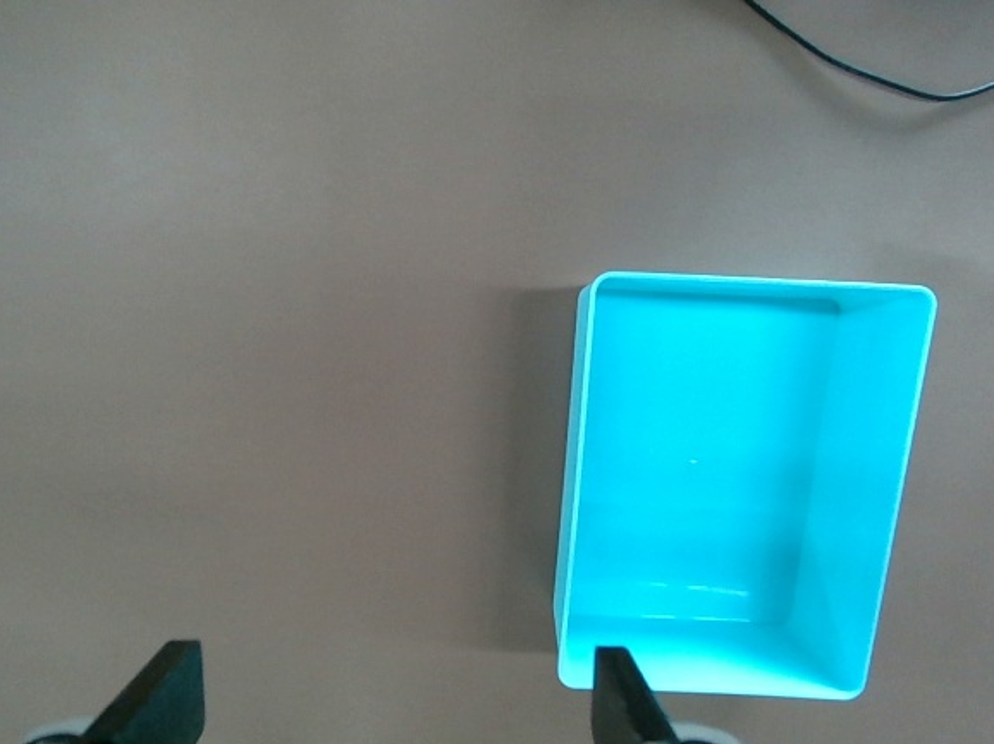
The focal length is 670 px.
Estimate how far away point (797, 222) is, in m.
0.549
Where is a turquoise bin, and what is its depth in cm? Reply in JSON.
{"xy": [743, 408], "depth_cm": 57.9}
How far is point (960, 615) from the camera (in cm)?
61.2
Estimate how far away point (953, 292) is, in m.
0.558
